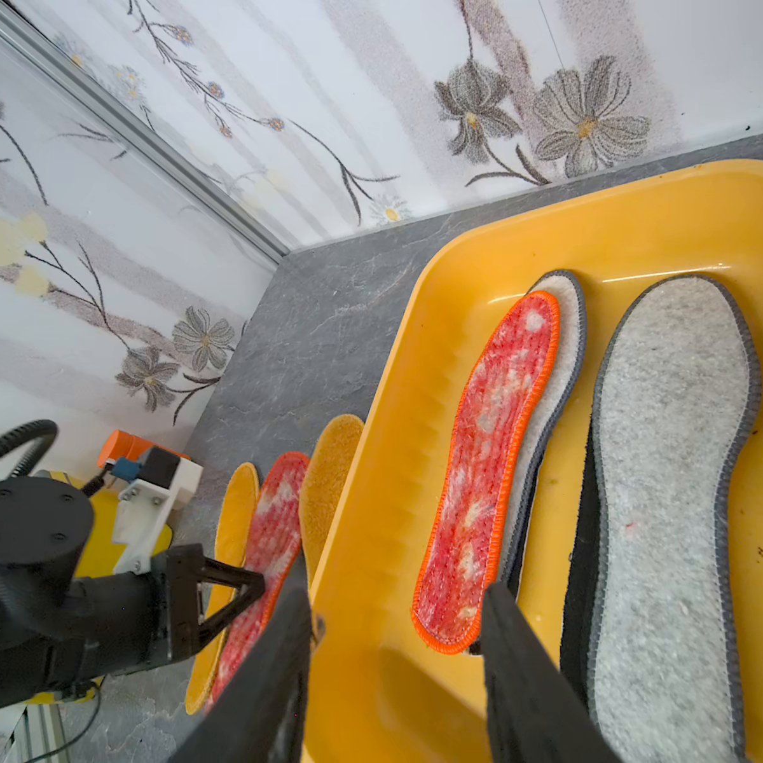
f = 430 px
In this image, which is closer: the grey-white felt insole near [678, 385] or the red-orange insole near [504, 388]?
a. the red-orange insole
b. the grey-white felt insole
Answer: b
